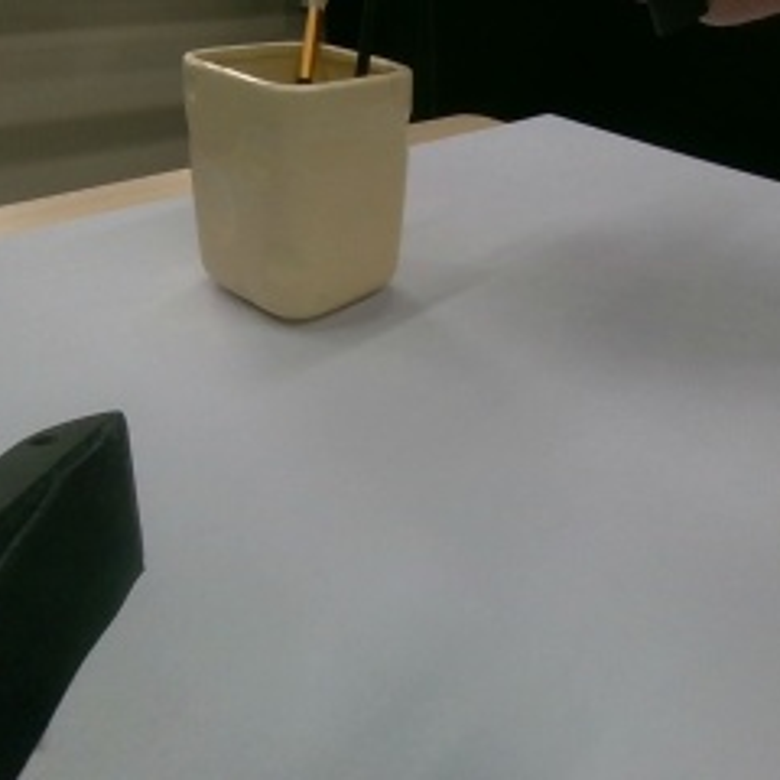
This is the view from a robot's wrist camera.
[INFO] measured depth of the cup at (297, 144): 282 millimeters
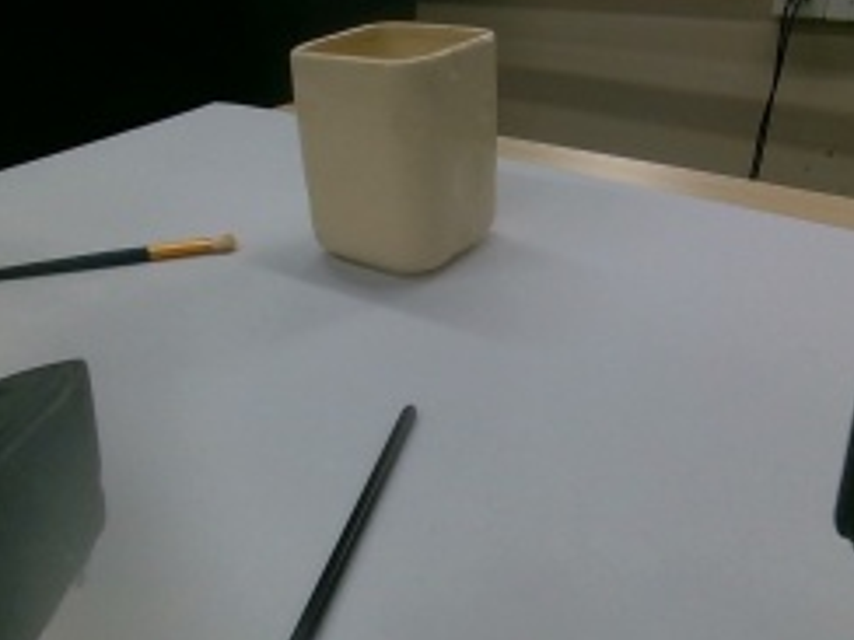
[INFO] measured depth of the cup at (397, 78): 333 millimeters
